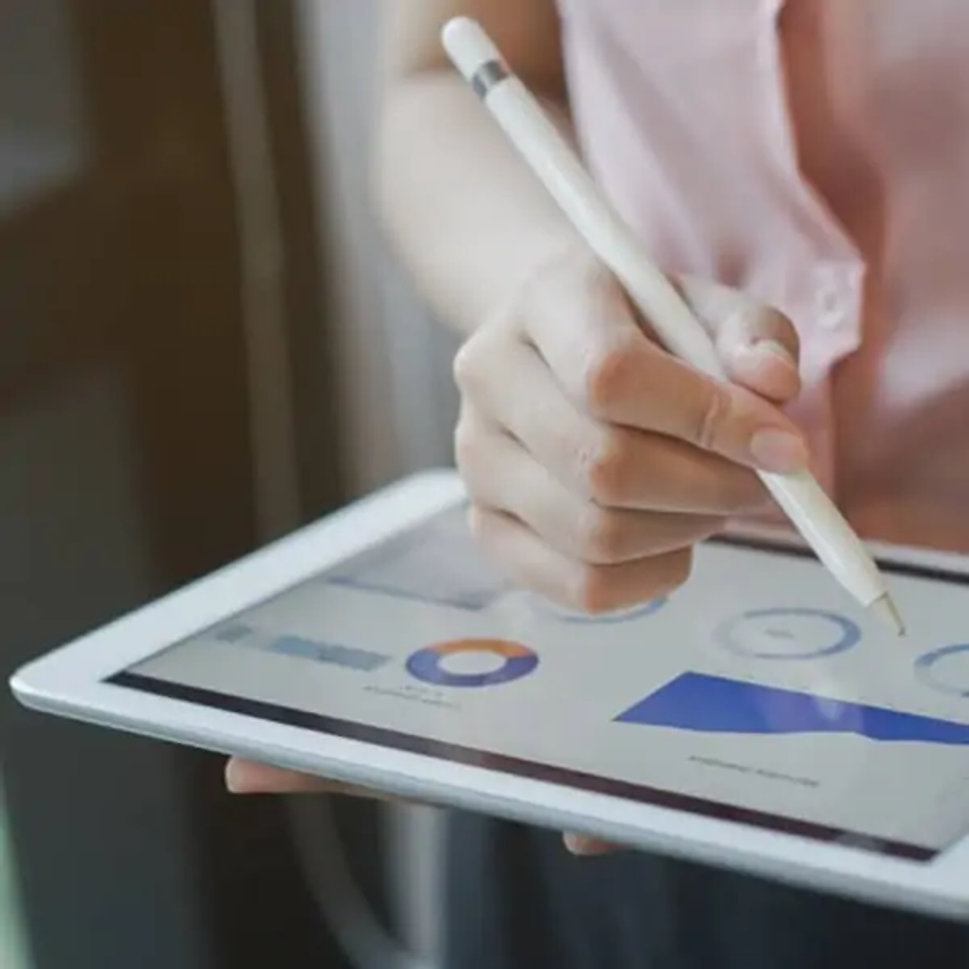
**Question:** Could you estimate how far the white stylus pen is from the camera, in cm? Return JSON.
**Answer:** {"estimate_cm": 67.3}

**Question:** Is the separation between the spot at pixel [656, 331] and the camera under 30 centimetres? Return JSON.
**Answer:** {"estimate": false}

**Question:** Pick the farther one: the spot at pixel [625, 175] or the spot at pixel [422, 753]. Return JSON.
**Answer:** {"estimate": "spot at pixel [625, 175]"}

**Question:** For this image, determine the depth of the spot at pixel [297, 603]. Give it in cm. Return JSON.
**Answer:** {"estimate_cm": 73.8}

